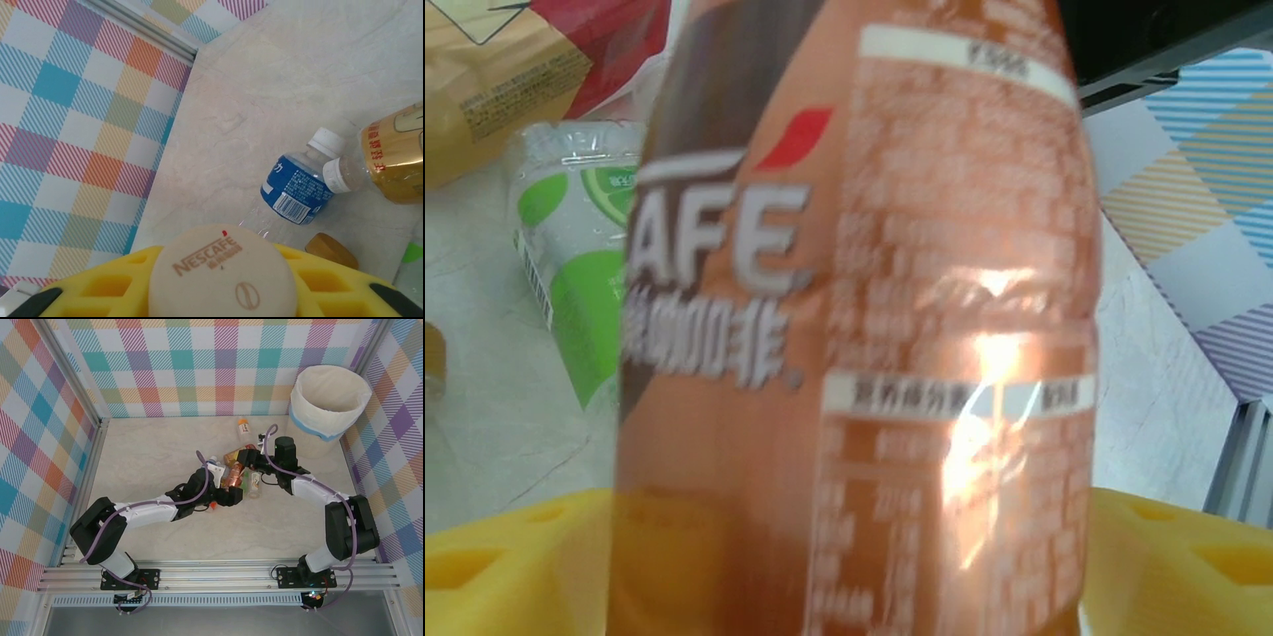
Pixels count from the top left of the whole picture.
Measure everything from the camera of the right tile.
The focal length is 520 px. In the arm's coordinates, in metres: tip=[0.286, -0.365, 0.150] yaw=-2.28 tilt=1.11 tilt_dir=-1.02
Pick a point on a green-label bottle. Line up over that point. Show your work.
Green-label bottle: at (570, 252)
Where the gripper would land: (845, 516)
Offset right in the image: about -0.059 m
Offset up in the image: about 0.087 m
Image right, in the arm's axes = (cos(yaw), sin(yaw)) = (cos(-2.28), sin(-2.28)) = (-0.651, -0.759)
Image up, in the arm's axes = (-sin(yaw), cos(yaw)) = (0.759, -0.651)
Move = offset right * image right + offset up * image up = -0.059 * (-0.651, -0.759) + 0.087 * (0.759, -0.651) = (0.104, -0.012) m
New position = tip + move = (0.286, -0.365) + (0.104, -0.012) = (0.390, -0.377) m
Length of the move = sqrt(0.104^2 + (-0.012)^2) = 0.105 m
Already lined up (within 0.02 m)? 0.105 >= 0.02, so no
